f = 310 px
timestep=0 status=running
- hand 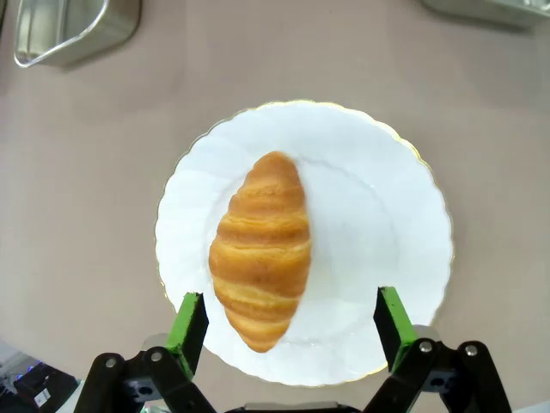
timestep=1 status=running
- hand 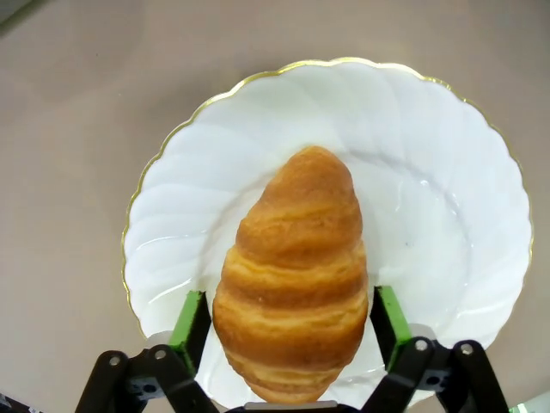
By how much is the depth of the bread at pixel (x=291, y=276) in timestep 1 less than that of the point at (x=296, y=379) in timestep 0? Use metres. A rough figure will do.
0.12
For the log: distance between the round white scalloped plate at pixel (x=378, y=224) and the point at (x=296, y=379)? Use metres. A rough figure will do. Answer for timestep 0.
0.15
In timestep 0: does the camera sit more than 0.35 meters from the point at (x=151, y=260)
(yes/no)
no
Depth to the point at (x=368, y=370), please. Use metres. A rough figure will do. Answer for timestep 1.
0.17
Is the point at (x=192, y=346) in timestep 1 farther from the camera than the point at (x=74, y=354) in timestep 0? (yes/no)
no
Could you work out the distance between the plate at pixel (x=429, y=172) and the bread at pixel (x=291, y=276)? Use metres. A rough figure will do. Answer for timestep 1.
0.08
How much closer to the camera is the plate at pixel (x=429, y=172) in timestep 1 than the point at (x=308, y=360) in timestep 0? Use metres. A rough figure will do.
0.11
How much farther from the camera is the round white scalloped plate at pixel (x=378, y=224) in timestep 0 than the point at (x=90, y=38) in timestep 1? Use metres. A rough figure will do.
0.09
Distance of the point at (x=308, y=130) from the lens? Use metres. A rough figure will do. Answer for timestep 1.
0.12
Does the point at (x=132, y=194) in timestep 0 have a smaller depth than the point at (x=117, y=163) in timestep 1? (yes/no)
no
